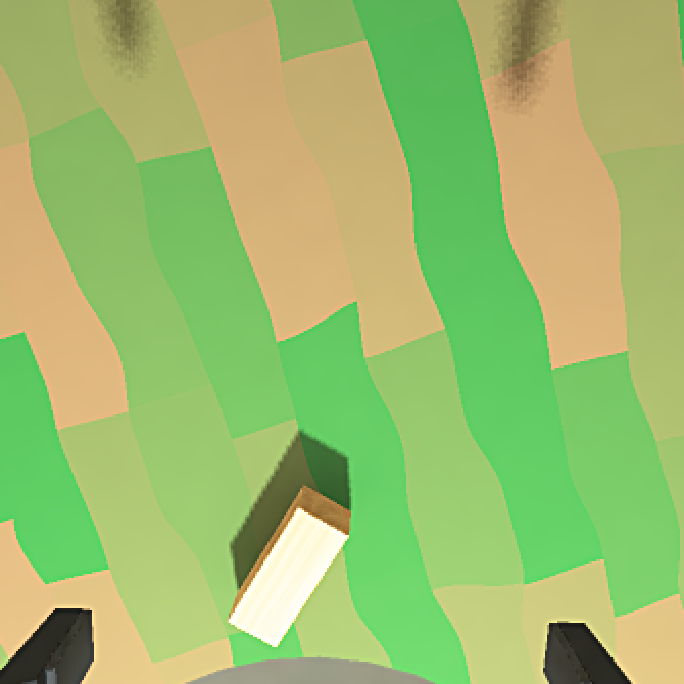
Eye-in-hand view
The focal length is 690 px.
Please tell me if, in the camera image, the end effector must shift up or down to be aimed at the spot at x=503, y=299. up
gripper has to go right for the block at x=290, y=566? no
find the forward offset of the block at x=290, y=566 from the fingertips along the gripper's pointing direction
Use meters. 0.102
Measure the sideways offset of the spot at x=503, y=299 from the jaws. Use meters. right by 0.067
